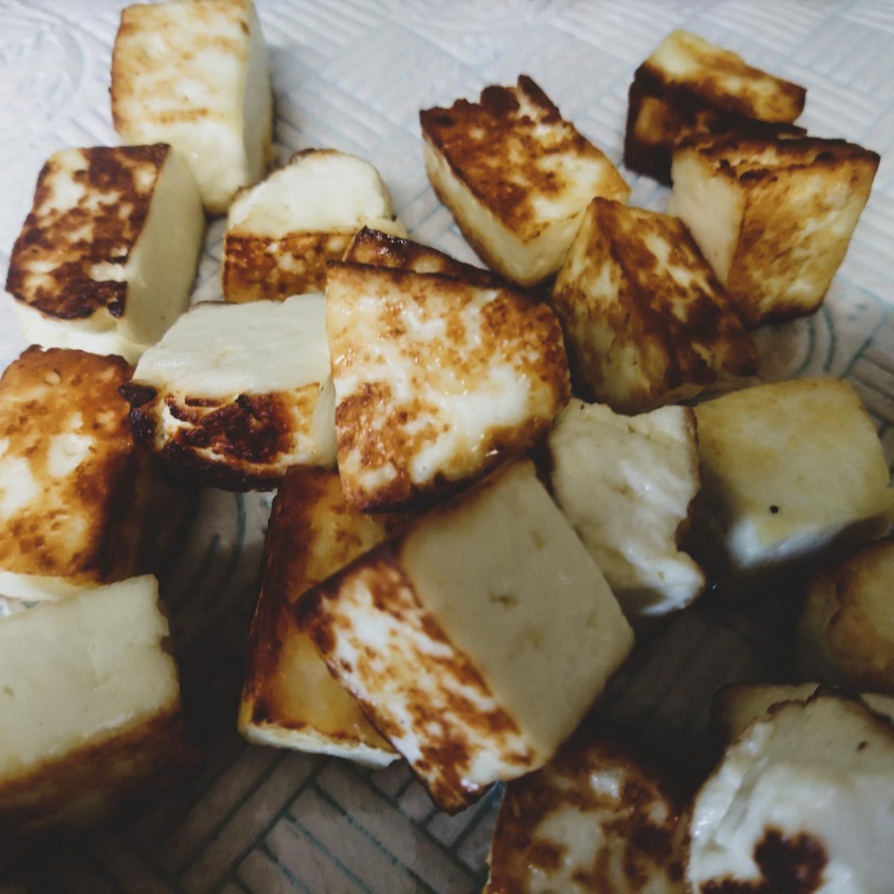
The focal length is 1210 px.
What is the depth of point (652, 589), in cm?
12.4
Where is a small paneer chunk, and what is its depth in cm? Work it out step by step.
Position in the image: (472, 635)
Edges: (399, 750), (555, 506)
Apparent span = √((555 − 399)² + (750 − 506)²) = 290 px
True span ≈ 2.7 cm
Depth = focal length × true span / apparent span = 1210 × 2.7 / 290 = 11.3 cm
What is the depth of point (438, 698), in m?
0.11
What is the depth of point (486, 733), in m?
0.11
